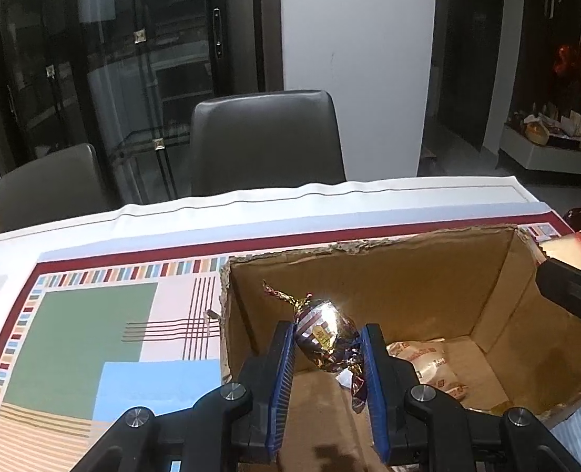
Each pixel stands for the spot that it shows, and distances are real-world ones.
pixel (336, 89) / pixel (479, 439) distance - 1258 mm
farther from viewpoint pixel (359, 432) vs pixel (178, 13) - Pixel (178, 13)
lens-to-pixel (146, 399) distance - 272 mm
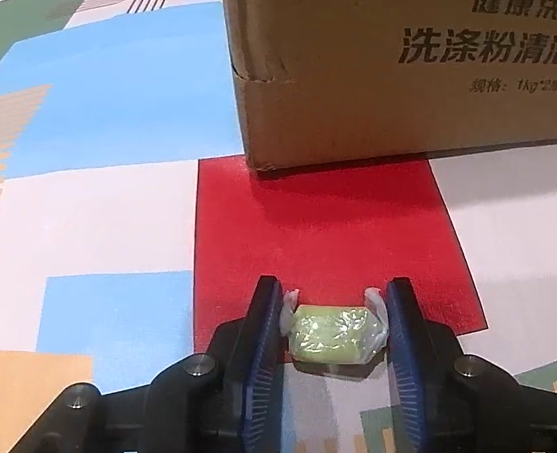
pixel (15, 298) / pixel (305, 126) distance - 130 mm
farther from viewpoint pixel (525, 160) vs pixel (305, 126) - Pixel (525, 160)
lens-to-pixel (503, 338) distance - 118 mm
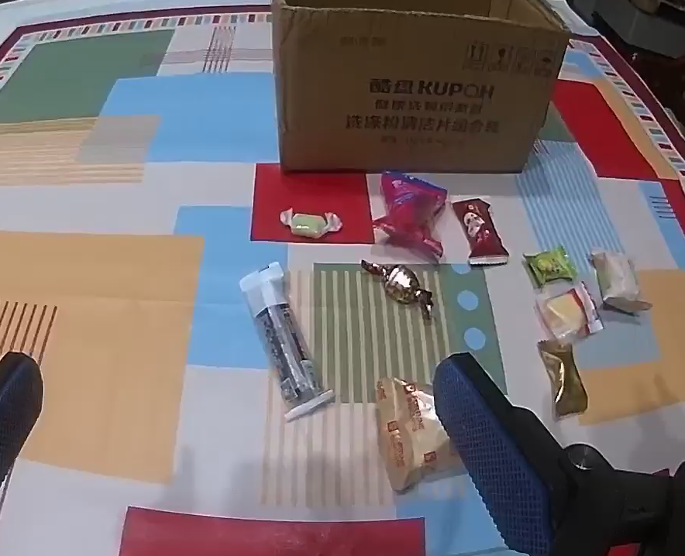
pixel (615, 353) / pixel (534, 285) distance - 90 mm
farther from viewpoint pixel (507, 362) vs pixel (588, 118) - Pixel (588, 118)
lens-to-pixel (376, 382) distance - 303 mm
